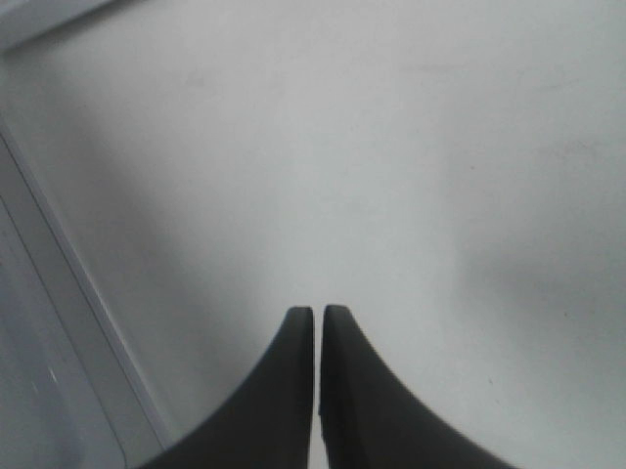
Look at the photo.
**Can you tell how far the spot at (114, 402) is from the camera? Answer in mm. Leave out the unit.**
271

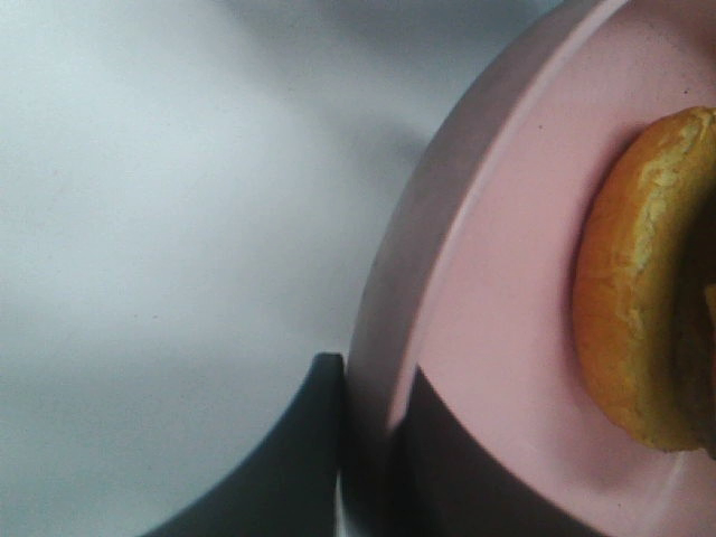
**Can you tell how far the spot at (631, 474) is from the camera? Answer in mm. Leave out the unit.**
165

